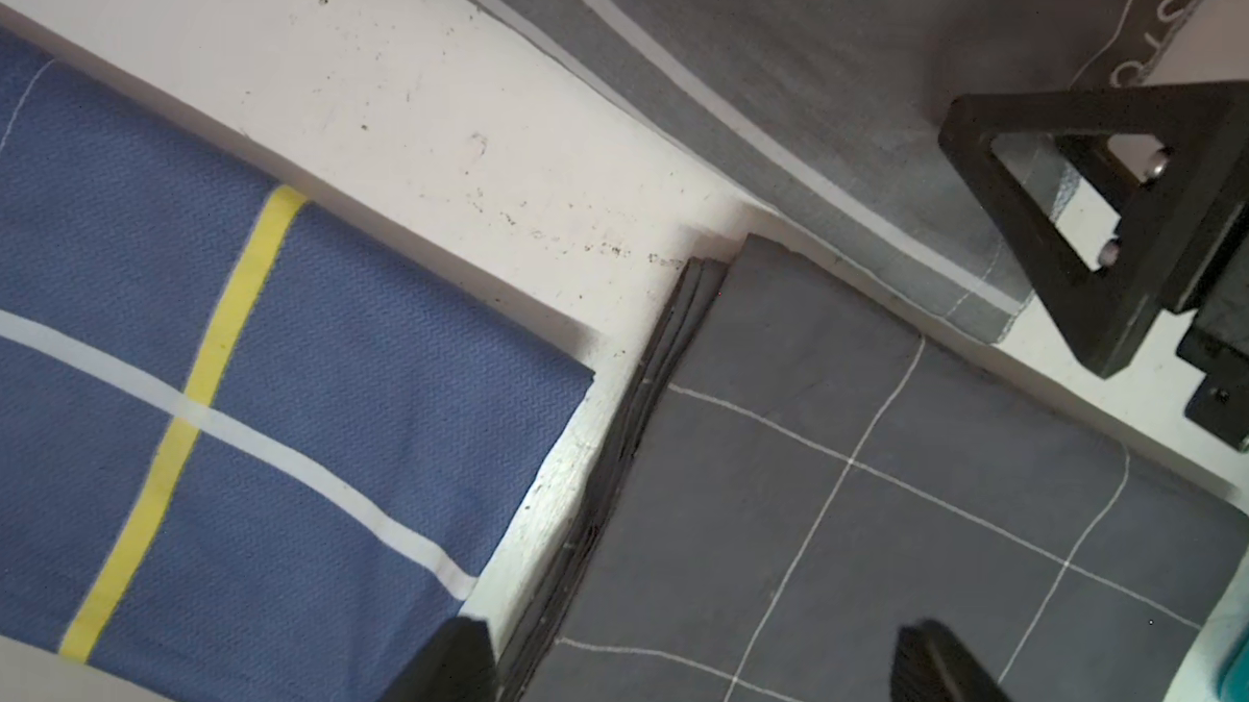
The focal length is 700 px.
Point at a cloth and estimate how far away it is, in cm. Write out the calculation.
Position in the image: (121, 417)
Endpoints: (15, 638), (264, 175)
Span in pixels = sqrt((264 - 15)^2 + (638 - 175)^2) = 526 px
Actual span ≈ 16.0 cm
Distance from the camera = focal length * actual span / span in pixels = 700 * 16.0 / 526 = 21.3 cm
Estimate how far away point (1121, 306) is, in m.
0.154
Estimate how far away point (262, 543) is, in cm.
23.2
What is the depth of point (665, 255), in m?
0.243
